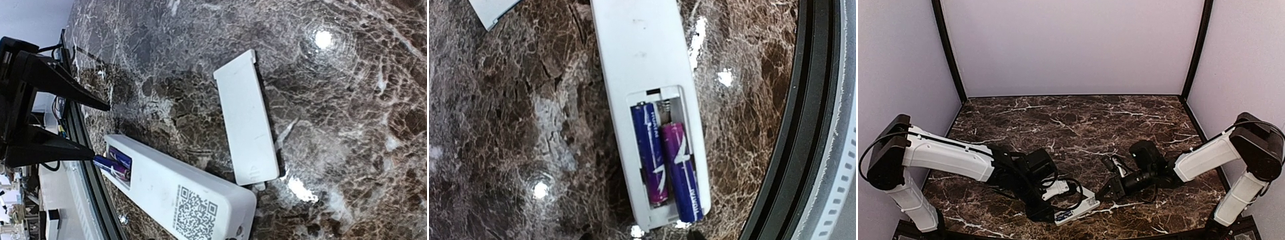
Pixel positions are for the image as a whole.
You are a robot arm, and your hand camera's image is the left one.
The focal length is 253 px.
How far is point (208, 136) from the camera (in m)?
0.139
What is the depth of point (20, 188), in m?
2.652
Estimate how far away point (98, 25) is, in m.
0.323
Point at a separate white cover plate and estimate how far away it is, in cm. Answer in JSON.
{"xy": [246, 116], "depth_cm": 11.5}
